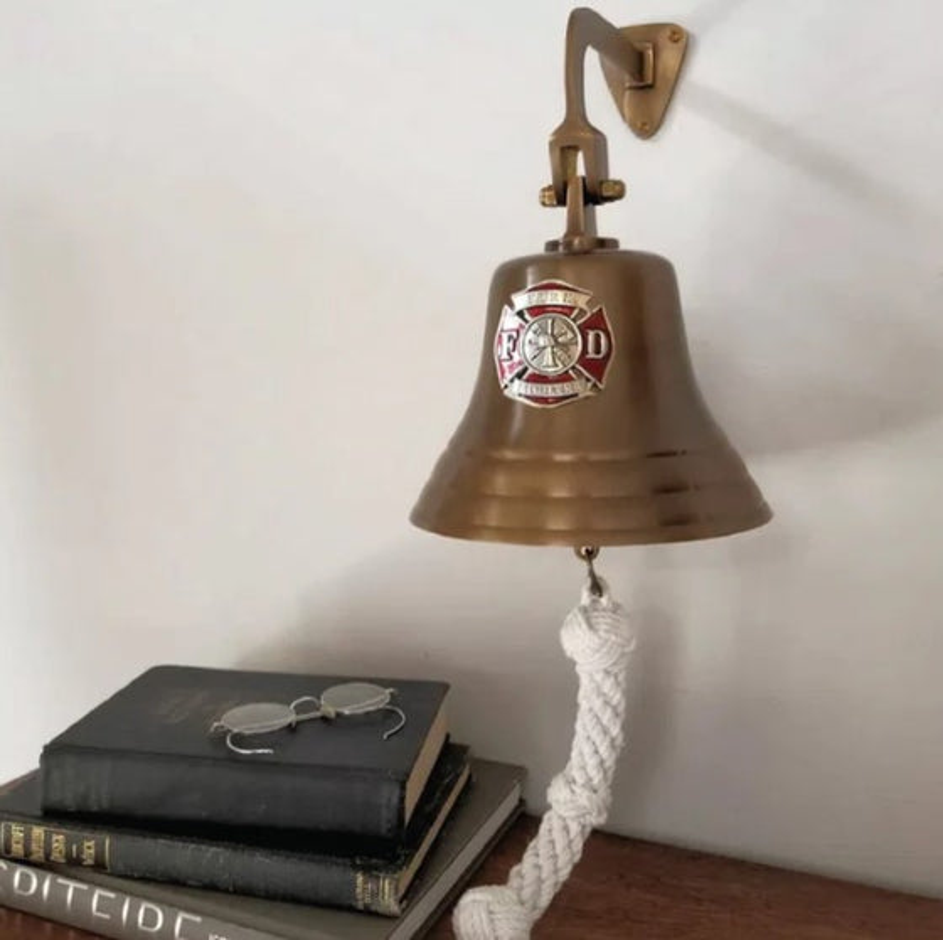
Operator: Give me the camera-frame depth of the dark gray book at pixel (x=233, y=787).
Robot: It's 841 mm away.
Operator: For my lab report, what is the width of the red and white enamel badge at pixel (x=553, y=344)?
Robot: Just about 57 mm.
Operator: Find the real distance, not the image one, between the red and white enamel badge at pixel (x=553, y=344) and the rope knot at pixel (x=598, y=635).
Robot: It comes to 152 mm.
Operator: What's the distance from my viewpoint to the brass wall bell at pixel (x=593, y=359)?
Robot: 749 mm from the camera.
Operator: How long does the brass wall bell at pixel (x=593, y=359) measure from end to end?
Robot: It's about 235 mm long.
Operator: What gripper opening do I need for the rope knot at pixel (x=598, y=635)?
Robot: 38 mm wide.
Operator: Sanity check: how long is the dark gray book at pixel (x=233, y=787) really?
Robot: I'd say 204 mm.
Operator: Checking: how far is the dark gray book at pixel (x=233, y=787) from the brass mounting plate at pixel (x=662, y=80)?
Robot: Best guess: 434 mm.
